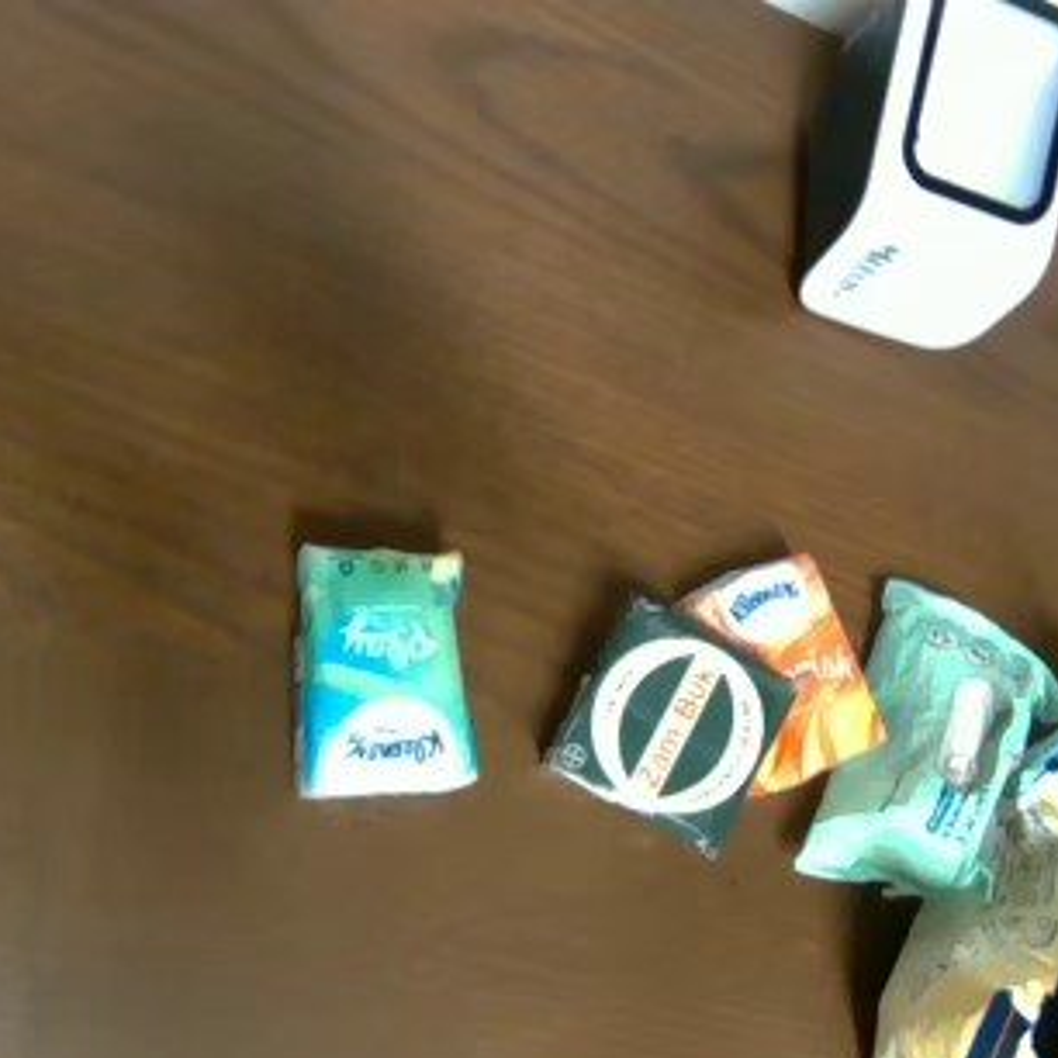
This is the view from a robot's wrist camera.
To reach the horizontal middle of the picture, the snack bag at x=765, y=606 must slide left.
For the snack bag at x=765, y=606 to end up where the green ointment box at x=665, y=738 is, the camera-frame move is 0.040 m left, 0.042 m down and 0.032 m back.
